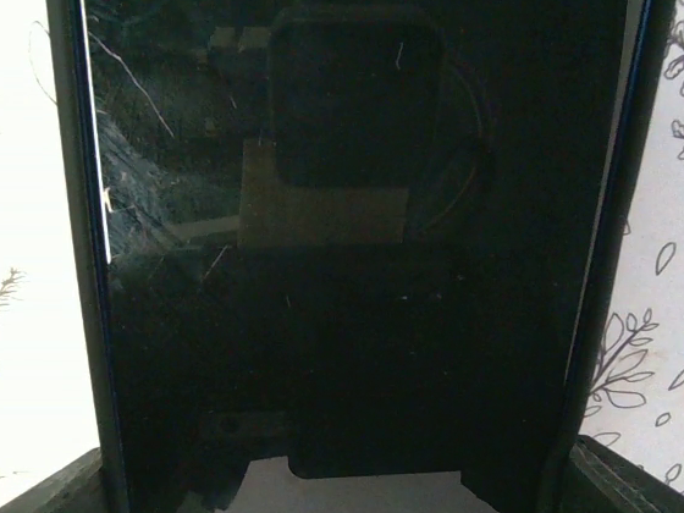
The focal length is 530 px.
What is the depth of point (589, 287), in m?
0.086
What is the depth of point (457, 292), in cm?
8.4
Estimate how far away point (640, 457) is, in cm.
10.0
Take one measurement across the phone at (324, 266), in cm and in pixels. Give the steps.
Real size: about 8.6 cm
Edges: (81, 282), (616, 248)
Apparent size = sqrt((616 - 81)^2 + (282 - 248)^2) = 536 px
